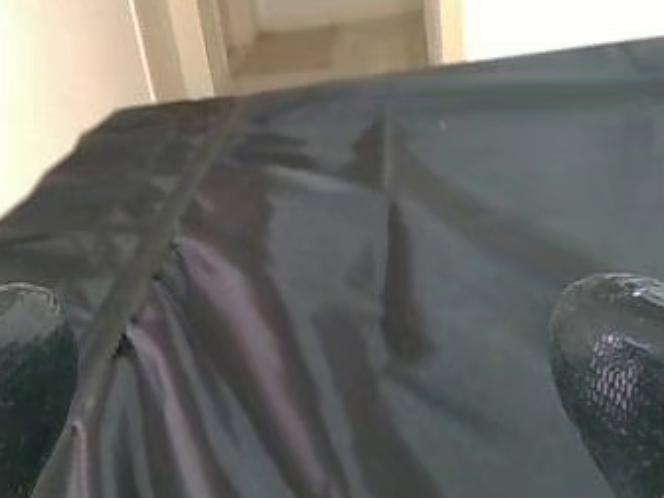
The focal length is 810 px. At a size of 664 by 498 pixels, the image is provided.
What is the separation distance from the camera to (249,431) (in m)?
0.238

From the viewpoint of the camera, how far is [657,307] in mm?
88

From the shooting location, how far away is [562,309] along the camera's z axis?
0.338 ft

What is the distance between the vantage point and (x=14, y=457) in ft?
0.243

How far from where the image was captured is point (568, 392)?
100 mm
